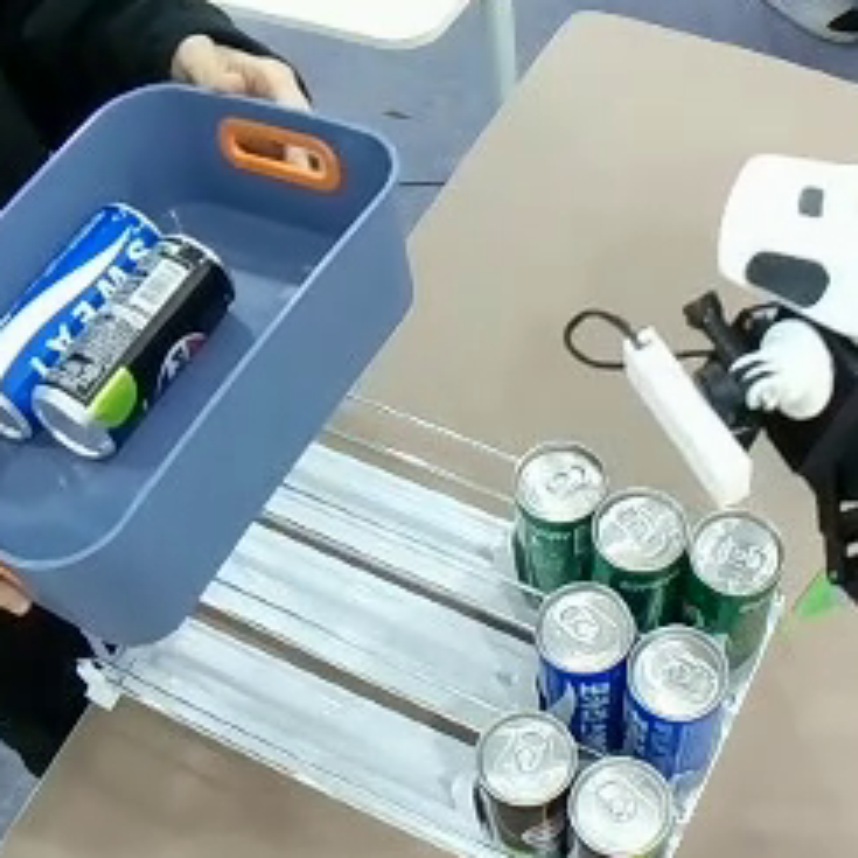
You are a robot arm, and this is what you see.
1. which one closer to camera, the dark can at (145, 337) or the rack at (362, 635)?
That would be the dark can.
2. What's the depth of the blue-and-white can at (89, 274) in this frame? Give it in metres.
Roughly 0.614 metres from the viewpoint.
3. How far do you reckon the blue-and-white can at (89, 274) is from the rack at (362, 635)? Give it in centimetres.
The distance is about 29.7 centimetres.
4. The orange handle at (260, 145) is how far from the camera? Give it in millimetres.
Depth: 645 millimetres.
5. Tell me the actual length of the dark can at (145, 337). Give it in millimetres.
About 121 millimetres.
